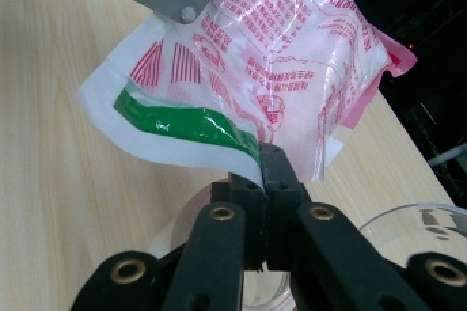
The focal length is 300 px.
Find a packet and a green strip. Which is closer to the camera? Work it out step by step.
Packet: pixel (262, 74), depth ≈ 14.1 cm
Green strip: pixel (197, 124), depth ≈ 9.5 cm
Comparison: 9.5 < 14.1
Answer: green strip
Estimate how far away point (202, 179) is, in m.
0.278
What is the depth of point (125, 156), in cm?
25.4
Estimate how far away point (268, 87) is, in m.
0.141
